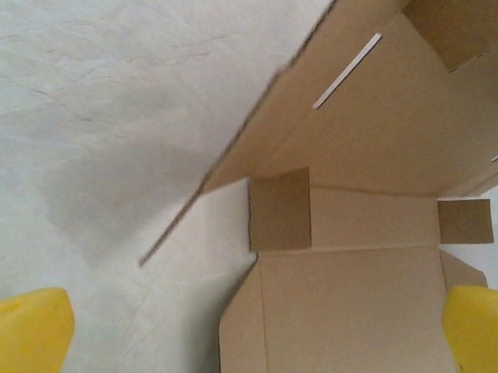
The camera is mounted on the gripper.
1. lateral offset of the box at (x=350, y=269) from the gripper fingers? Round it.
2 in to the right
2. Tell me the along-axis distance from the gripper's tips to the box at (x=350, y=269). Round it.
4 in
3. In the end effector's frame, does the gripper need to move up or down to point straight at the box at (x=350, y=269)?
down
